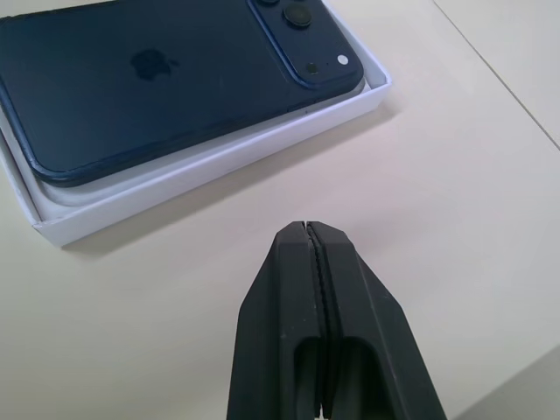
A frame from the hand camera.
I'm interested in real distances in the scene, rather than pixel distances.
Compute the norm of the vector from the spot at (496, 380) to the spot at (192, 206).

Roughly 16.9 cm

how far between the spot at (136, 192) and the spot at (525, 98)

Roughly 28.7 cm

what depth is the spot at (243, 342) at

Roughly 6.1 cm

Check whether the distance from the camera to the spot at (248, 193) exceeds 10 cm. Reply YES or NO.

YES

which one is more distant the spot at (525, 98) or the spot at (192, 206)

The spot at (525, 98)

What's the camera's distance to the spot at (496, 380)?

Roughly 16.4 cm

